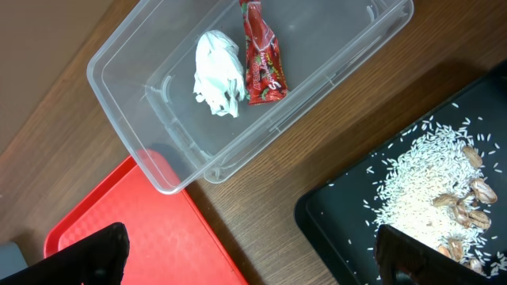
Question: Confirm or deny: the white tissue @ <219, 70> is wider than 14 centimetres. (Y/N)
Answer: N.

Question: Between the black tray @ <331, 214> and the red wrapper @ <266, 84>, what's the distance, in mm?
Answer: ~174 millimetres

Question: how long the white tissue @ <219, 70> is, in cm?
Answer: It comes to about 9.9 centimetres.

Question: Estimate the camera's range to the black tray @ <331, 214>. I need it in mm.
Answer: 305 millimetres.

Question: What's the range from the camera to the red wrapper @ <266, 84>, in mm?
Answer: Roughly 312 millimetres.

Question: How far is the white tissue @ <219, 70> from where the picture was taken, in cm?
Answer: Maybe 31.9 centimetres.

